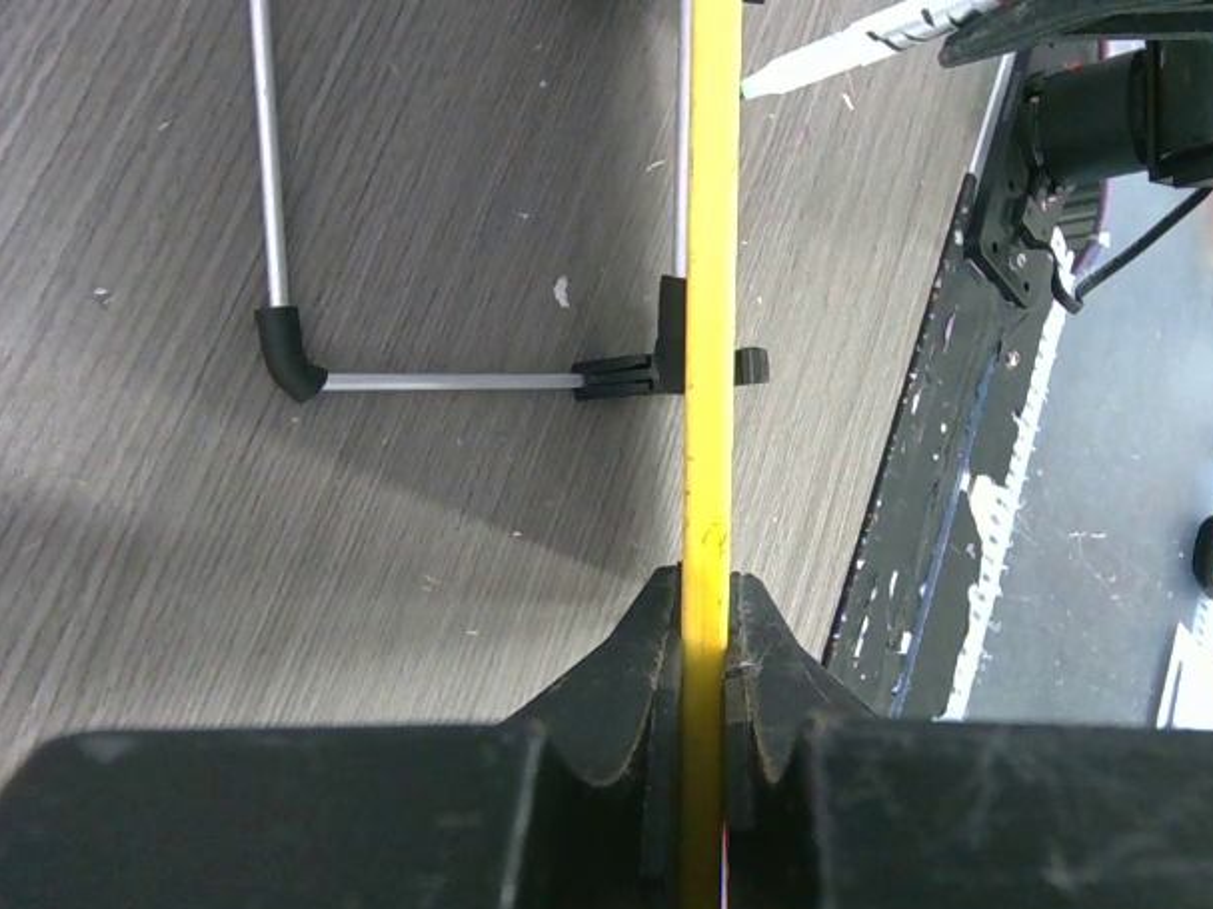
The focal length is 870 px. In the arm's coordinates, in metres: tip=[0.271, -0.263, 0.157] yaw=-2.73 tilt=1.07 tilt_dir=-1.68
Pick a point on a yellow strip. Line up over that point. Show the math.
Yellow strip: at (712, 218)
Where the gripper would land: (383, 542)
Offset right in the picture ≈ -0.029 m (measured in the arm's xy plane; from this camera angle, the point appears right of the landing spot)
Offset up in the picture ≈ 0.050 m
Picture right, in the arm's axes = (cos(yaw), sin(yaw)) = (cos(-2.73), sin(-2.73)) = (-0.916, -0.400)
Picture up, in the arm's axes = (-sin(yaw), cos(yaw)) = (0.400, -0.916)
Move = offset right · picture right + offset up · picture up = -0.029 · (-0.916, -0.400) + 0.050 · (0.400, -0.916) = (0.047, -0.034) m
Goal = tip + move = (0.271, -0.263) + (0.047, -0.034) = (0.318, -0.297) m
Length of the move = √(0.047² + (-0.034)²) = 0.058 m
Lined up to begin with (within 0.02 m)? 0.058 ≥ 0.02, so no
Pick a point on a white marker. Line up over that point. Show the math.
White marker: at (842, 48)
Where the gripper would land: (383, 542)
Offset right in the picture ≈ 0.063 m
Offset up in the picture ≈ 0.122 m
Picture right, in the arm's axes = (cos(yaw), sin(yaw)) = (cos(-2.73), sin(-2.73)) = (-0.916, -0.400)
Picture up, in the arm's axes = (-sin(yaw), cos(yaw)) = (0.400, -0.916)
Move = offset right · picture right + offset up · picture up = 0.063 · (-0.916, -0.400) + 0.122 · (0.400, -0.916) = (-0.009, -0.137) m
Goal = tip + move = (0.271, -0.263) + (-0.009, -0.137) = (0.262, -0.400) m
Length of the move = √((-0.009)² + (-0.137)²) = 0.137 m
Lined up to begin with (within 0.02 m)? 0.137 ≥ 0.02, so no
